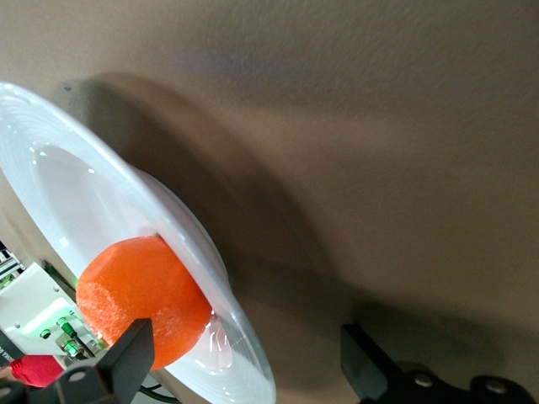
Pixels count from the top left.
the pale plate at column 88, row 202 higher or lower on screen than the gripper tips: higher
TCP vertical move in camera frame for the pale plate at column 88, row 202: up
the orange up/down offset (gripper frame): up: 24 mm
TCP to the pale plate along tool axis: 50 mm
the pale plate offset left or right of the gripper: left: 105 mm
